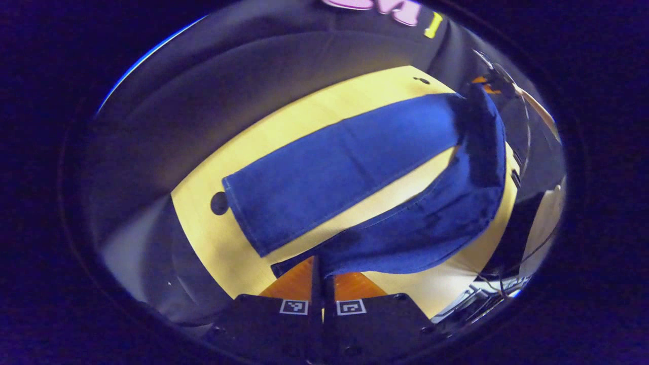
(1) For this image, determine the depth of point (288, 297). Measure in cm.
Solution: around 6.6 centimeters
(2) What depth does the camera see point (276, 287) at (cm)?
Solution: around 7.7 centimeters
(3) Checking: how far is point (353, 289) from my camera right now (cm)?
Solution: around 7.8 centimeters
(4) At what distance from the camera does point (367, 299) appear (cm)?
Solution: around 6.1 centimeters
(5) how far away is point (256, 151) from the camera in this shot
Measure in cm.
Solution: around 18.8 centimeters
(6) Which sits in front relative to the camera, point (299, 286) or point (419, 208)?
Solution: point (299, 286)
